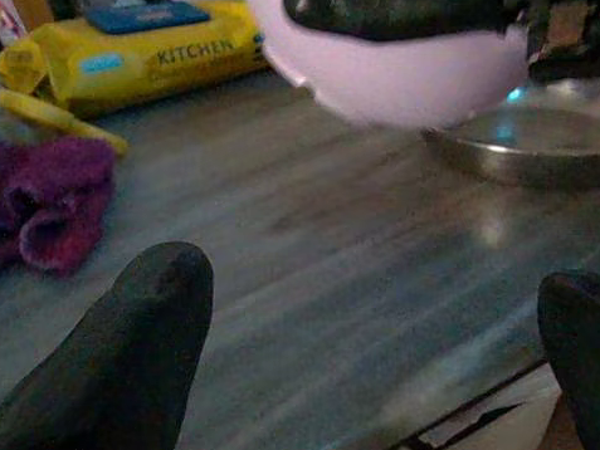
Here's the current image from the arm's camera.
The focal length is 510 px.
Does this frame include the lilac bowl?
yes
From where this photo was taken, how far away is the surface at 541,94?
0.318 m
